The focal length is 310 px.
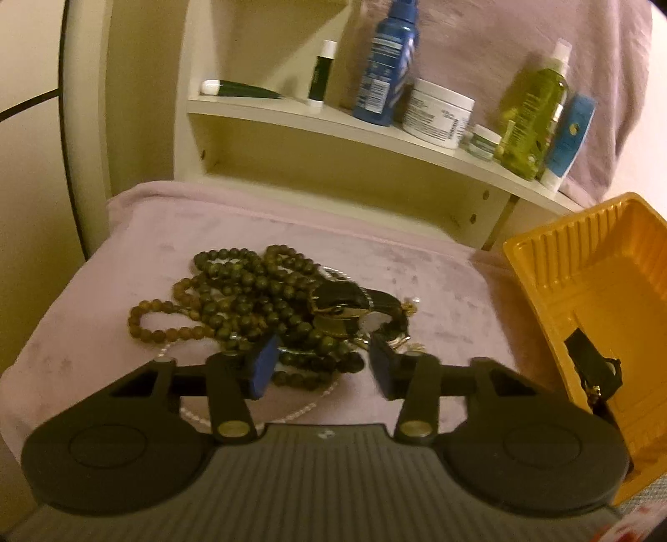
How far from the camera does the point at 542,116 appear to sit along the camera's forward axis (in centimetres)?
24.7

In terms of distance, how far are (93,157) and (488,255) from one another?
0.496 metres

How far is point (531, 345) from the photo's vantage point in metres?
0.226

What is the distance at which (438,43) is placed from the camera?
0.244m

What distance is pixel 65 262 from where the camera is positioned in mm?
343

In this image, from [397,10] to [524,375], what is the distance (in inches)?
12.94

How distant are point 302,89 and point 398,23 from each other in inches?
5.11

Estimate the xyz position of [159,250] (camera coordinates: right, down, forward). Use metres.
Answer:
(-0.125, -0.012, 0.210)

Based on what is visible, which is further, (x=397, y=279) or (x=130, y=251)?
(x=397, y=279)

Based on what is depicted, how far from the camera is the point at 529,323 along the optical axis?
0.818ft

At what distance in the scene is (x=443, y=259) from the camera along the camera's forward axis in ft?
0.959

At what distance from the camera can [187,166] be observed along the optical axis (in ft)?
0.915

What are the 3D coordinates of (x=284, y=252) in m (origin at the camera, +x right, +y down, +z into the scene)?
(-0.030, -0.010, 0.227)

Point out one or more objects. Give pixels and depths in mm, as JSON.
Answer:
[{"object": "beads", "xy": [250, 292], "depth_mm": 183}, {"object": "mauve fuzzy cloth", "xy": [125, 258], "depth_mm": 195}]

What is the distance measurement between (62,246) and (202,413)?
38.8 centimetres

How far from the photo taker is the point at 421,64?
0.855 feet

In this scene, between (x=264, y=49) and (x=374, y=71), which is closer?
(x=374, y=71)

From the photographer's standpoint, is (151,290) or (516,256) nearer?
(151,290)
